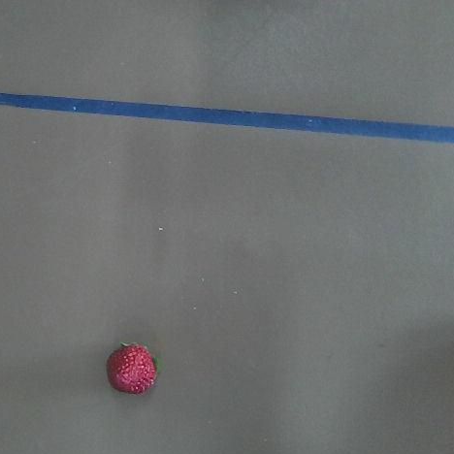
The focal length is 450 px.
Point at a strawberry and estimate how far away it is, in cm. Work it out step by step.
Position in the image: (130, 364)
Endpoints: (107, 368), (157, 368)
Span in pixels = 157 − 107 = 50 px
True span ≈ 3.3 cm
Depth = focal length × true span / span in pixels = 450 × 3.3 / 50 = 29.7 cm
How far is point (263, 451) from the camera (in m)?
0.29
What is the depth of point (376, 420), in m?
0.28
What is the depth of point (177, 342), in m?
0.31
